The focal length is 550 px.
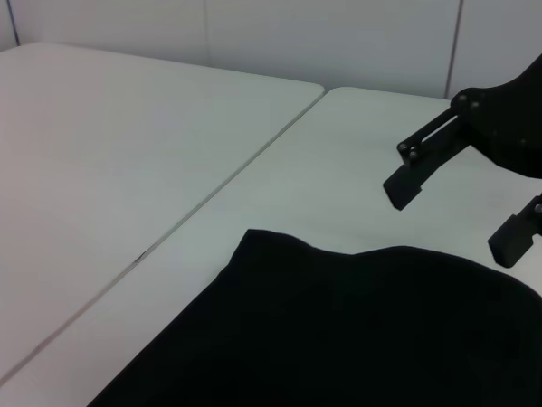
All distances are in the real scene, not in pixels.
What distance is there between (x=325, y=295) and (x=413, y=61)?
49.3 centimetres

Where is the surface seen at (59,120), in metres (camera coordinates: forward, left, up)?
(0.707, 0.271, 0.106)

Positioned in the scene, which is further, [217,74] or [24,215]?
[217,74]

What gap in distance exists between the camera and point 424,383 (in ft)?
1.101

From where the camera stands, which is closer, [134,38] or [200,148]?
[200,148]

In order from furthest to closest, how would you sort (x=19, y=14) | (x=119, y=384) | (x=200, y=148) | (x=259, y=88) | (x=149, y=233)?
1. (x=19, y=14)
2. (x=259, y=88)
3. (x=200, y=148)
4. (x=149, y=233)
5. (x=119, y=384)

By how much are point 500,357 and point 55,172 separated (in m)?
0.460

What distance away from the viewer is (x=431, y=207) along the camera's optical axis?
526 mm

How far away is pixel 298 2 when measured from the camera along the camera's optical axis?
0.809 m

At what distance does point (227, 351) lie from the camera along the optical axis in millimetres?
360

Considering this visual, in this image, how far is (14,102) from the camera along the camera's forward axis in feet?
2.499

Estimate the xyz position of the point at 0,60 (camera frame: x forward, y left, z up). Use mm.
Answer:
(928, 454, 241)

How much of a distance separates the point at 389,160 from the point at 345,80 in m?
0.267

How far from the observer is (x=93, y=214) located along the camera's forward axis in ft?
1.690

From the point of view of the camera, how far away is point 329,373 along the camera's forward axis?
34.4 cm

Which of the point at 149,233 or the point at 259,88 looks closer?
the point at 149,233

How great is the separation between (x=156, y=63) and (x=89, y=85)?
0.438ft

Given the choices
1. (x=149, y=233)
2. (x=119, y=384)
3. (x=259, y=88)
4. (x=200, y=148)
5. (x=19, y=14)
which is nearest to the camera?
(x=119, y=384)

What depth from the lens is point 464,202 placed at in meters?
0.534

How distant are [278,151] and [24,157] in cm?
28.4

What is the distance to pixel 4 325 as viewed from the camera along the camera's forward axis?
391mm

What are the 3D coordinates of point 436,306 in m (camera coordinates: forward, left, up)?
(0.391, -0.116, -0.072)

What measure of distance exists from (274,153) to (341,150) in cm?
7.7
